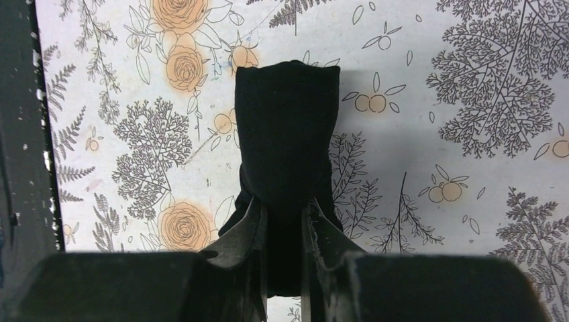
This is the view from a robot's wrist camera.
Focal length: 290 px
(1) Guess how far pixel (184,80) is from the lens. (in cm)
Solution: 18.2 centimetres
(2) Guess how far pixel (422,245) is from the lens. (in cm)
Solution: 16.0 centimetres
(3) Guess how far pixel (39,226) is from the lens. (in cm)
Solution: 22.6 centimetres
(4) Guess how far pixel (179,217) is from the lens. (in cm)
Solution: 19.5 centimetres
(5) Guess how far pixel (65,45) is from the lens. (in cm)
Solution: 20.0 centimetres
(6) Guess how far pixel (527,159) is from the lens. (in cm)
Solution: 14.3 centimetres
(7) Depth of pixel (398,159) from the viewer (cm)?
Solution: 15.8 centimetres
